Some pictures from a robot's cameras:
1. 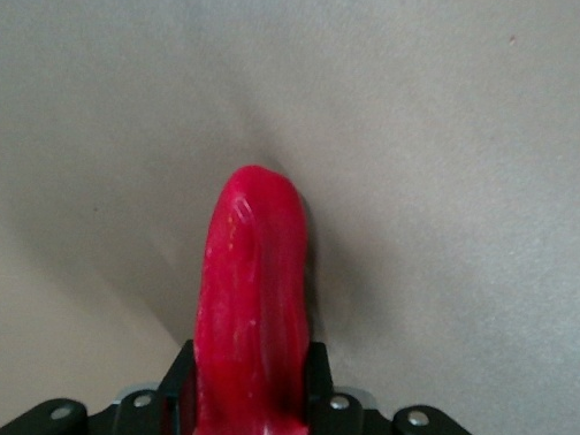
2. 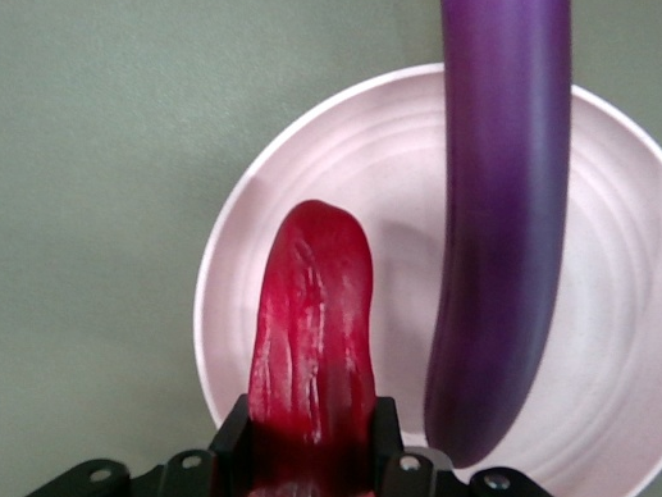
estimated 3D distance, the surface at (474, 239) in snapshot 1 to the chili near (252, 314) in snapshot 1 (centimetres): 7.5
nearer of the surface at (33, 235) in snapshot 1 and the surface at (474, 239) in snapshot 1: surface at (474, 239) in snapshot 1
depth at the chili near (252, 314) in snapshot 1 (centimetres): 13.2
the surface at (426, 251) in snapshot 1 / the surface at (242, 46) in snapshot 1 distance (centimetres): 9.0
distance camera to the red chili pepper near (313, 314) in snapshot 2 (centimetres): 13.1
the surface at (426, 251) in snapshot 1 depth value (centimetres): 14.8
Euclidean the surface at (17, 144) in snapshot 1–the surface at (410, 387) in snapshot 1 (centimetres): 16.9
